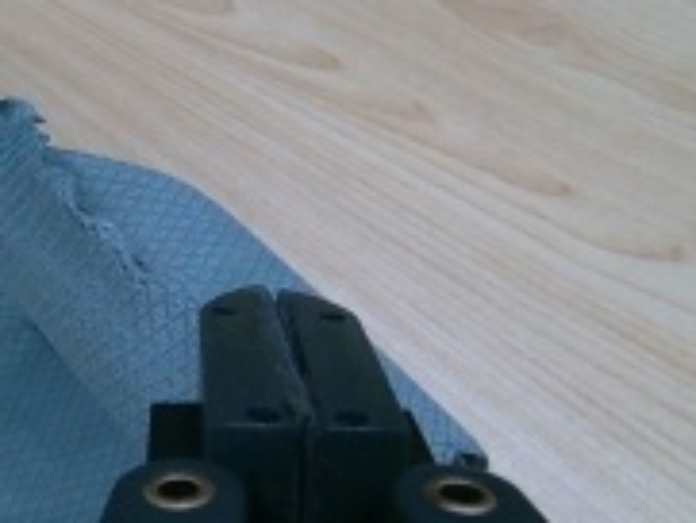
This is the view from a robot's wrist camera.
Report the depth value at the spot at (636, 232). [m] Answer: 0.238 m
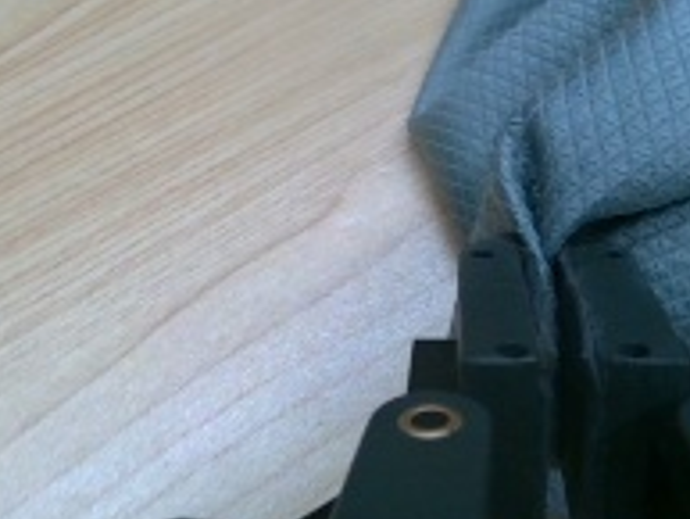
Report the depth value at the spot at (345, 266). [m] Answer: 0.155 m
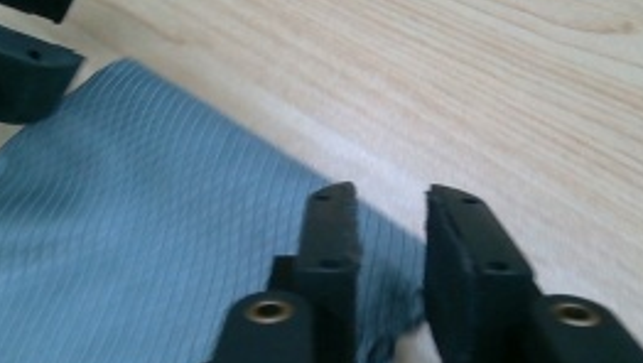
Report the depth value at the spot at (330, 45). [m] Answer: 0.184 m
